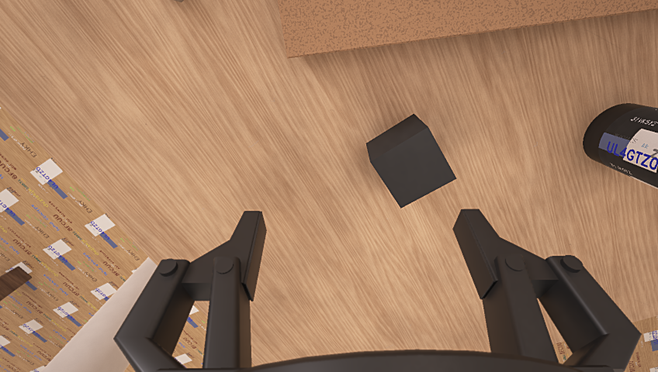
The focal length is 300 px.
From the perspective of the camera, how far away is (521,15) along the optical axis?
0.149m

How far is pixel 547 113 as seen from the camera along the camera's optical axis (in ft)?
0.688

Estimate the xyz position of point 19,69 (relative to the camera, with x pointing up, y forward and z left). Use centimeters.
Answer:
(8.5, 21.4, 22.4)

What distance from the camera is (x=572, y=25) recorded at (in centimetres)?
18.7

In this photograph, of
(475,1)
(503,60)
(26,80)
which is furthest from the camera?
(26,80)

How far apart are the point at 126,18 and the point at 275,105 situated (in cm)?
11.1

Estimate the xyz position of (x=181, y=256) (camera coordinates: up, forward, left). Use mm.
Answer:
(-67, 280, 140)

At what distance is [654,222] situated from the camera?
242 mm

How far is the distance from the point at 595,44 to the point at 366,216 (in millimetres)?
193

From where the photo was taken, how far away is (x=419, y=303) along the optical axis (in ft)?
0.956

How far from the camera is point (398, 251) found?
0.266 meters

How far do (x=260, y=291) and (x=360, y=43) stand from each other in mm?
243

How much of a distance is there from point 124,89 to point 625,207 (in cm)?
39.9

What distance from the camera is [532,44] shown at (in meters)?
0.192

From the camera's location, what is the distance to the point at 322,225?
0.258m

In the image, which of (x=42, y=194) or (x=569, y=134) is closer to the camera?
(x=569, y=134)

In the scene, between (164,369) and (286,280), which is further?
(286,280)

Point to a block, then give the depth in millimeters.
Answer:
(409, 160), 187 millimeters
